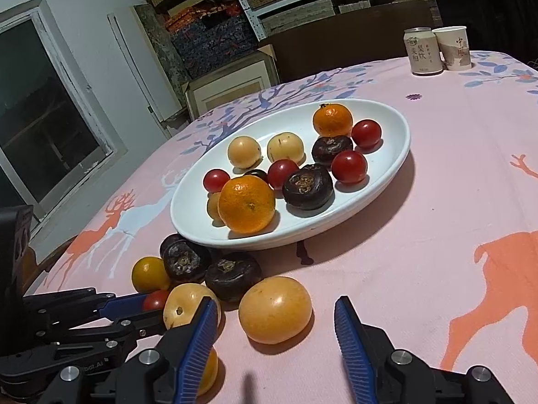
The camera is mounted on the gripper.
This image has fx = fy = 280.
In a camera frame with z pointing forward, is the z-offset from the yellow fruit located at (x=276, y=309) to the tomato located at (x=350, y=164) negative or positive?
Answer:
positive
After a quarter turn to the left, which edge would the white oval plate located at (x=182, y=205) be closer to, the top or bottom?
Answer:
bottom
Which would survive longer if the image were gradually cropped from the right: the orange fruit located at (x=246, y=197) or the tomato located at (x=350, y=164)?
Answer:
the orange fruit
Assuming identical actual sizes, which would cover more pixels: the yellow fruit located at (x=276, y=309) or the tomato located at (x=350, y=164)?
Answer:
the yellow fruit
